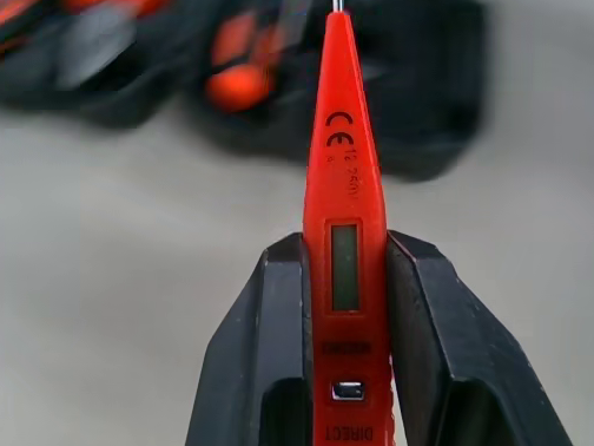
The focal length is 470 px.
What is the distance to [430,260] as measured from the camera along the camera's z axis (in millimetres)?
79

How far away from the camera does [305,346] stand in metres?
0.063

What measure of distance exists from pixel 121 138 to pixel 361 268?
6.75 inches

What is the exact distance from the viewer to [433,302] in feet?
0.223

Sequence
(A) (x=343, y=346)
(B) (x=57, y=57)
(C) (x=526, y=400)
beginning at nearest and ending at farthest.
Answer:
(C) (x=526, y=400), (A) (x=343, y=346), (B) (x=57, y=57)

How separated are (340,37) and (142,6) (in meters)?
0.167

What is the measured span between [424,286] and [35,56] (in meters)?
0.210

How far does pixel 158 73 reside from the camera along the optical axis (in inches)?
8.27

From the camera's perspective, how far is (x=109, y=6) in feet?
0.735

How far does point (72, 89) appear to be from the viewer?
0.201 meters

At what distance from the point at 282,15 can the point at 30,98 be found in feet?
0.407

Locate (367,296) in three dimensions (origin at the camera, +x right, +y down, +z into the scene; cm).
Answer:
(1.3, 1.4, 8.8)

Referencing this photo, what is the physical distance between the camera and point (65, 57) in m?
0.209

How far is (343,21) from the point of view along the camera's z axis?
3.83 inches

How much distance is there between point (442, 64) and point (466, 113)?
0.115 feet

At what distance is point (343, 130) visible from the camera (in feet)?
0.305

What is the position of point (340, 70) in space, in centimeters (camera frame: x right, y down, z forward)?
(0.9, -3.1, 9.5)

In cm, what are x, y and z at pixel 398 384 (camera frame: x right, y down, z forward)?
(1.8, 2.8, 8.1)

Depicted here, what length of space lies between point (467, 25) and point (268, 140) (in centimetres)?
13.0

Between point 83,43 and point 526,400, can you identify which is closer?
point 526,400

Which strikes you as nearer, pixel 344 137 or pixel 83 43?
pixel 344 137

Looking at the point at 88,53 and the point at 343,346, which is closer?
the point at 343,346

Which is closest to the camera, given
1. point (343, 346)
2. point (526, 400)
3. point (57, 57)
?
point (526, 400)
